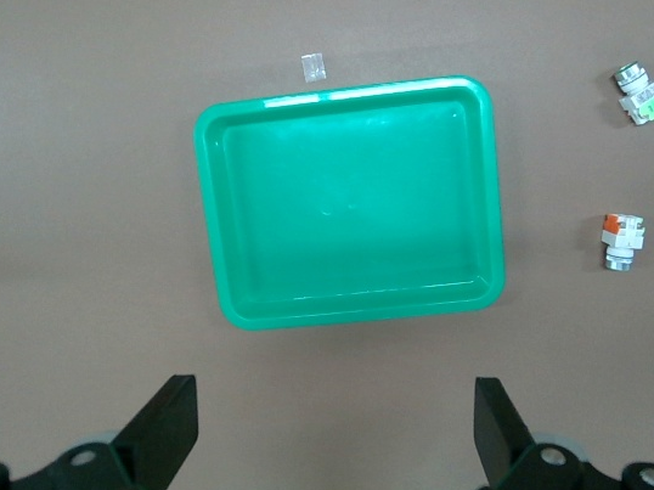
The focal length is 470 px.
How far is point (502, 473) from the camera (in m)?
0.117
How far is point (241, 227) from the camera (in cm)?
57.6
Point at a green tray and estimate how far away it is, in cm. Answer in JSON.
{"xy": [212, 218], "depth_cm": 54.6}
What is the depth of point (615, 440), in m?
0.611
